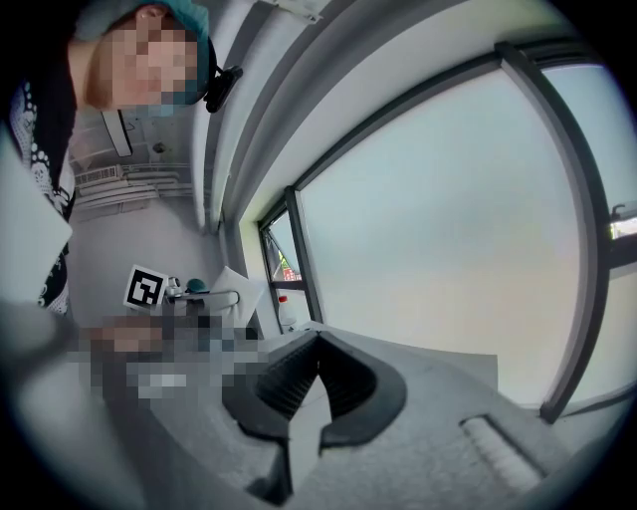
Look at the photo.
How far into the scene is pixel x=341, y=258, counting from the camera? approx. 103.8 centimeters
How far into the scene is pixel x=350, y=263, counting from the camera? approx. 98.5 centimeters
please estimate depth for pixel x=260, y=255 approx. 189.0 centimeters
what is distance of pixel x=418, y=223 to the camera approx. 63.1 centimeters
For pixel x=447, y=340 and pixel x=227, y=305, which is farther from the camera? pixel x=447, y=340
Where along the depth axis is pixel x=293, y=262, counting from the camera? approx. 191.4 centimeters
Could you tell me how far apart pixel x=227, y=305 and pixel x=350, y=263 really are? approx. 83.8 centimeters
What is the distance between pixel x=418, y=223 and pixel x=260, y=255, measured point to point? approx. 178.4 centimeters
